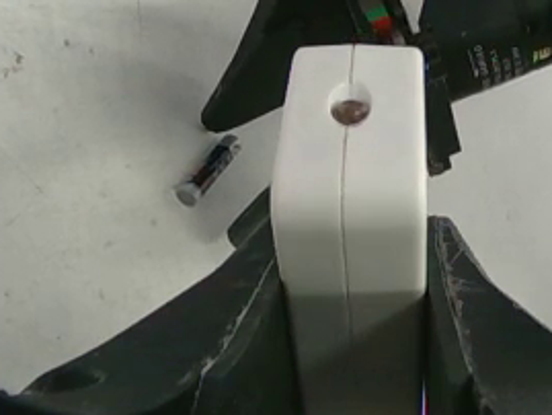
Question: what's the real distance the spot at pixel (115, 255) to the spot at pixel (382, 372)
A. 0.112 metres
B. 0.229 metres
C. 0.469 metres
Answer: B.

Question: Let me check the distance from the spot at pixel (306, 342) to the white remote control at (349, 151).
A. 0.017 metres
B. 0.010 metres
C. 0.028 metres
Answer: C.

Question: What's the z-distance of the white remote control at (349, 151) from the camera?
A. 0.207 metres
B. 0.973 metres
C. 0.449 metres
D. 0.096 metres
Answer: D.

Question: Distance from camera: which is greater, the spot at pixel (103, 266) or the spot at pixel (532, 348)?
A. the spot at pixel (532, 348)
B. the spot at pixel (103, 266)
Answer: B.

